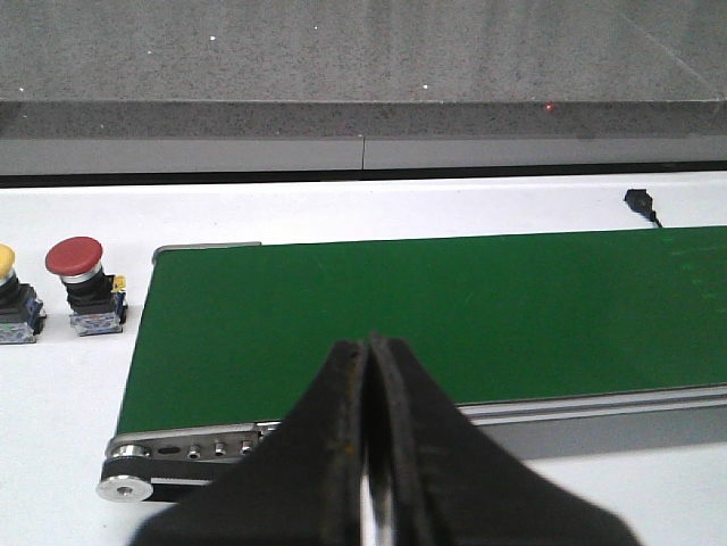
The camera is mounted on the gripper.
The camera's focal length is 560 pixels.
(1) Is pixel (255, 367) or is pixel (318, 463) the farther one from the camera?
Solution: Pixel (255, 367) is further.
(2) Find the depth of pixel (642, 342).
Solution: About 369 millimeters.
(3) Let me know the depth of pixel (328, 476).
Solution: Roughly 67 millimeters.
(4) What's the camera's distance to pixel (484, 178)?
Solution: Approximately 631 millimeters.
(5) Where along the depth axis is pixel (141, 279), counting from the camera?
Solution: Around 491 millimeters.
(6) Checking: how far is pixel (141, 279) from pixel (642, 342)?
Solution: Roughly 399 millimeters in a straight line.
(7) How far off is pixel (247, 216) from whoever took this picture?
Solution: Looks like 560 millimeters.
